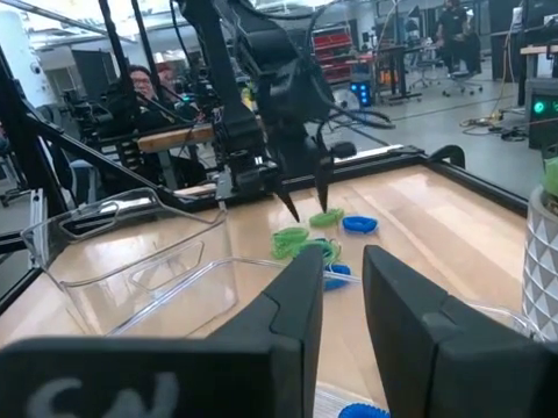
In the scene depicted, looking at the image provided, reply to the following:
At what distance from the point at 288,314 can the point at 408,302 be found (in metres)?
0.02

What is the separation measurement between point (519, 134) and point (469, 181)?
334.8 cm

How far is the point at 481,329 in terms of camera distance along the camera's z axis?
0.192ft

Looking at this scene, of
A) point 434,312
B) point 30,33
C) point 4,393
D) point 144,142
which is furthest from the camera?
point 30,33

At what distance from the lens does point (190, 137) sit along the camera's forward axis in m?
2.56

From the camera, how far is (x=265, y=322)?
6.4 cm

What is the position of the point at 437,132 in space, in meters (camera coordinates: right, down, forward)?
(1.667, -0.798, 3.836)

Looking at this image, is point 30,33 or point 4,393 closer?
point 4,393

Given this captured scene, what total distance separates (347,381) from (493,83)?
484.6 centimetres

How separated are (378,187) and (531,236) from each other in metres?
0.47

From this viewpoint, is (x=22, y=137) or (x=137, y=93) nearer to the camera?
(x=22, y=137)

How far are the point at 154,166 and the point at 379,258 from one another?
2893 mm

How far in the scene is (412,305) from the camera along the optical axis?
0.222ft

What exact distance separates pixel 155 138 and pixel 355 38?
109.03 inches

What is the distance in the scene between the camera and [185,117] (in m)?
2.77

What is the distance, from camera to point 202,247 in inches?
15.19

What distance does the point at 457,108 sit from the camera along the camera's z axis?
4.32 meters

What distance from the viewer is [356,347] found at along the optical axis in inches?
13.32

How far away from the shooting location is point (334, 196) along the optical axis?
730mm

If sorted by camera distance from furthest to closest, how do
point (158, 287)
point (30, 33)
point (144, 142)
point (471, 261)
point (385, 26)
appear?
point (385, 26) > point (30, 33) > point (144, 142) > point (471, 261) > point (158, 287)

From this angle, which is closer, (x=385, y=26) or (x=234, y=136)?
(x=234, y=136)

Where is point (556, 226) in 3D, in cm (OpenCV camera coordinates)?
(18.1, 1.2, 23.2)

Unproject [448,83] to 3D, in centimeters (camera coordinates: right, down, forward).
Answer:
(209.1, -155.7, 449.8)
